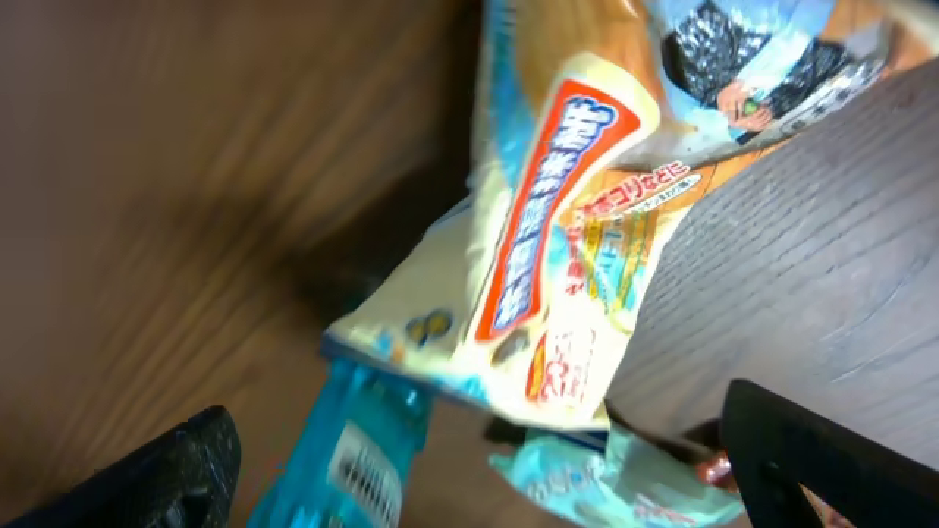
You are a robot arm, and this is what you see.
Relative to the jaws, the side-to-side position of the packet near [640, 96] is 4 cm to the right.
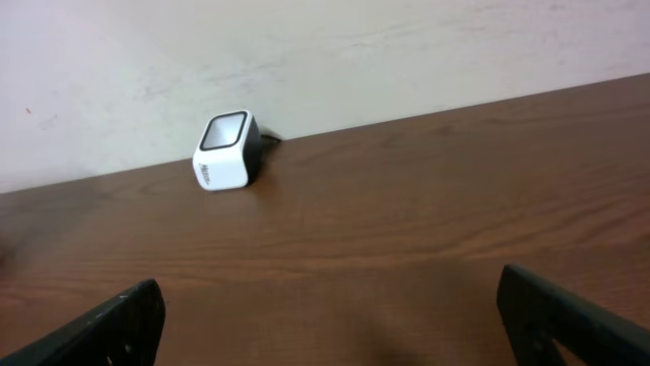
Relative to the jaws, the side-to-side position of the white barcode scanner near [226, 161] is 15 cm to the left.
